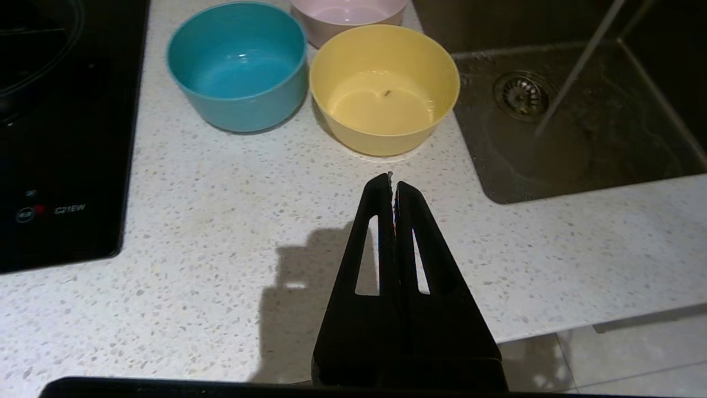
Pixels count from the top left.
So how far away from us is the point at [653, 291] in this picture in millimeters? 268 mm
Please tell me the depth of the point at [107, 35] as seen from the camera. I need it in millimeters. 363 mm
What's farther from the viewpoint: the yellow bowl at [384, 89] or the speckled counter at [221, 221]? the yellow bowl
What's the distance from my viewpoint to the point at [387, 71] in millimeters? 345 mm
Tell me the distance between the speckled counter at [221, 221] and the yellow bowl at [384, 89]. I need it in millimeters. 193 mm
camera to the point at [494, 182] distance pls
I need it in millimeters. 308 mm
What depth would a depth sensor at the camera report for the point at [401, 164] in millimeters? 315 mm
